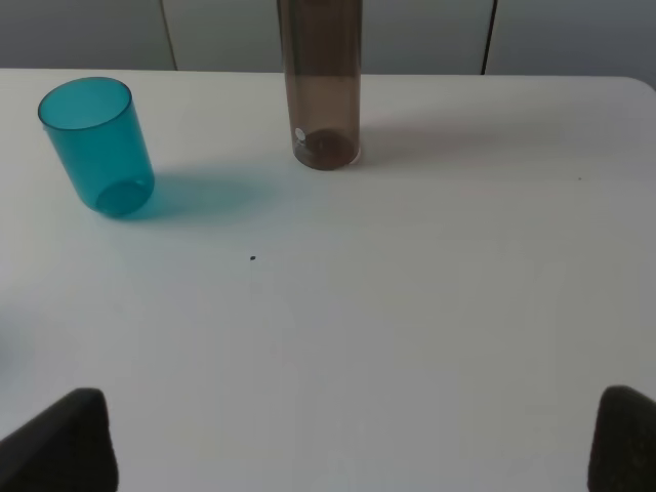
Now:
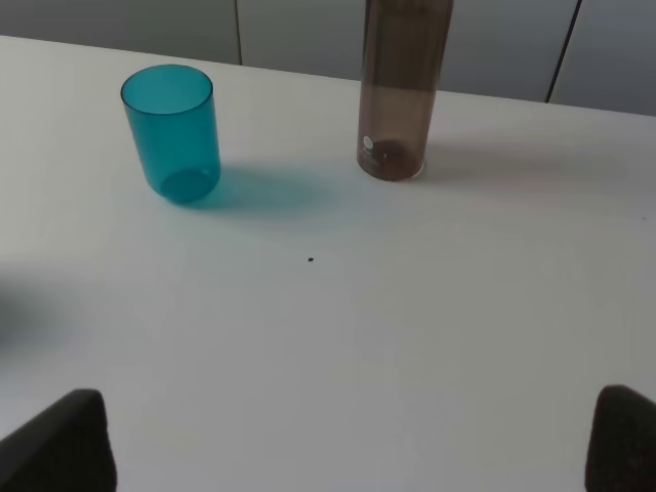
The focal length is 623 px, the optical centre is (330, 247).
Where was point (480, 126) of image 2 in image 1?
[414, 105]
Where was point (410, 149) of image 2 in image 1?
[344, 136]
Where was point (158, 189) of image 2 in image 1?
[92, 205]
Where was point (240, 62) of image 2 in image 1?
[174, 66]
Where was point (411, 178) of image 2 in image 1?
[349, 165]
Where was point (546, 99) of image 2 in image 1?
[482, 71]
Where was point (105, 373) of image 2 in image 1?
[51, 399]
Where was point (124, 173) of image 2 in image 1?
[57, 193]
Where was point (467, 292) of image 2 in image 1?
[413, 271]
